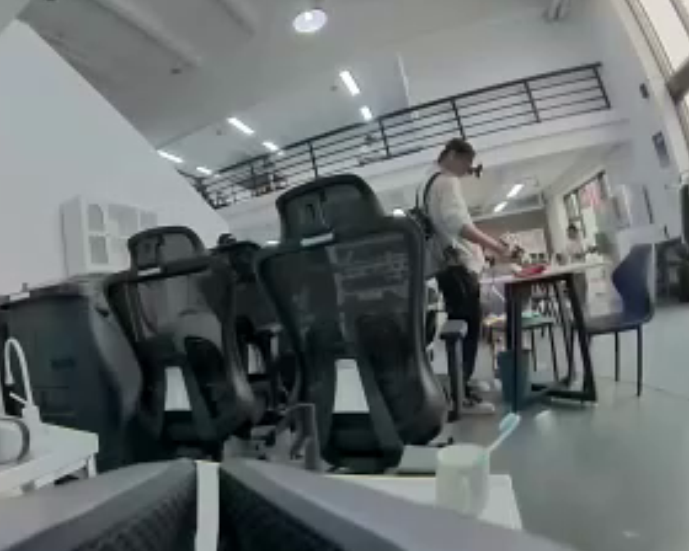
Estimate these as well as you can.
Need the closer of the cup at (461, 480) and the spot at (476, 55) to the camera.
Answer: the cup at (461, 480)
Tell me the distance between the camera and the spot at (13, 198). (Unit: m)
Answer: 1.88 m
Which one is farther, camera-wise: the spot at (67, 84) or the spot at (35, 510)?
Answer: the spot at (67, 84)
